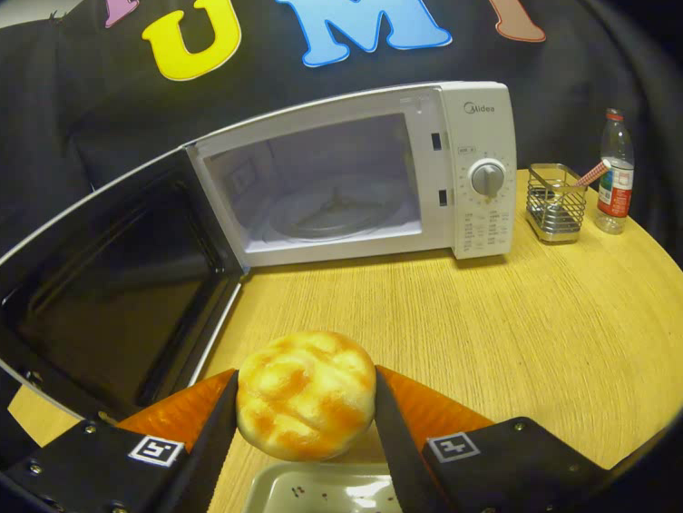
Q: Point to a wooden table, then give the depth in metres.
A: [535, 336], 0.245 metres
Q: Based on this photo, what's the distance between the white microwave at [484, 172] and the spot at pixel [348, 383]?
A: The white microwave at [484, 172] and the spot at pixel [348, 383] are 0.262 metres apart.
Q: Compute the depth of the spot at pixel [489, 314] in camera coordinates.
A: The distance from the camera to the spot at pixel [489, 314] is 0.287 metres.
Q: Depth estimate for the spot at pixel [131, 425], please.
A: The spot at pixel [131, 425] lies at roughly 0.066 metres from the camera.
